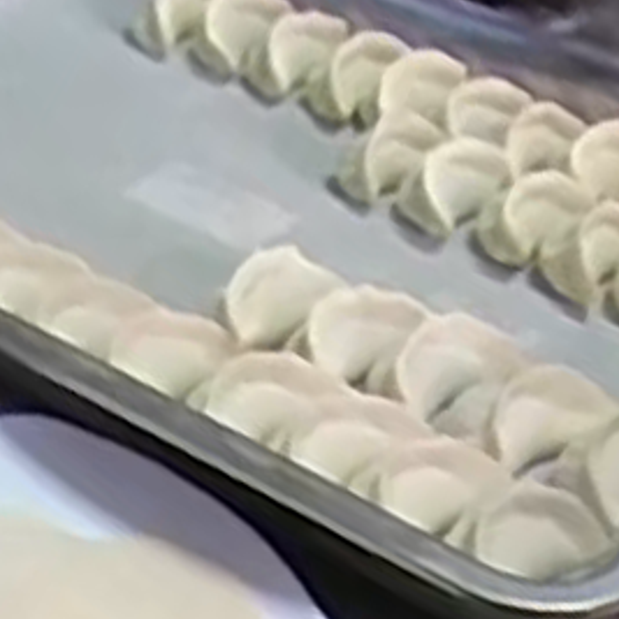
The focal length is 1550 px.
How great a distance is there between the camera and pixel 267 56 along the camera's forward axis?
74.7 centimetres

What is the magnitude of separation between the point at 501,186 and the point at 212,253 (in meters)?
0.13

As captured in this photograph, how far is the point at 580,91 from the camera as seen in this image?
2.450 feet

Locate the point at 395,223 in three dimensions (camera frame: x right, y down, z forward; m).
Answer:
(0.036, -0.036, 0.656)

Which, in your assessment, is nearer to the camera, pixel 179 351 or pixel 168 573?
pixel 168 573

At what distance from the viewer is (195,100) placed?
74.7 centimetres

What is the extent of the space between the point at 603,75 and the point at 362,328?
23.8 centimetres

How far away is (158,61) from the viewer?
2.531 feet

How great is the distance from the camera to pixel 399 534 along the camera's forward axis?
426 mm

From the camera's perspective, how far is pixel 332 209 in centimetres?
67.2

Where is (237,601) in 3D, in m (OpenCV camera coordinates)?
(-0.021, 0.084, 0.444)

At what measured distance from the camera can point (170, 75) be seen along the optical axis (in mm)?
765

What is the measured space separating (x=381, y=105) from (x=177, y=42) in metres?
0.12

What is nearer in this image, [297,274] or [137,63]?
[297,274]

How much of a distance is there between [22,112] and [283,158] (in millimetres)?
122

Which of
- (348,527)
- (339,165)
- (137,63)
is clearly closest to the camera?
(348,527)

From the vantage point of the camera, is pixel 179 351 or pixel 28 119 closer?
pixel 179 351

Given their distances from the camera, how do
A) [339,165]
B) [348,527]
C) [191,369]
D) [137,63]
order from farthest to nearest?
[137,63] > [339,165] > [191,369] > [348,527]

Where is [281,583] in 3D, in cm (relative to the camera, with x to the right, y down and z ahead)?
(-0.8, 8.0, 45.0)

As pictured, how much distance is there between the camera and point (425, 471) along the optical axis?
0.49m

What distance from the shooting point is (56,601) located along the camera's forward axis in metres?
0.43

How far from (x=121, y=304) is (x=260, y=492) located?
0.446ft

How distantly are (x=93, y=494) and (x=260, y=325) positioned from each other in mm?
113
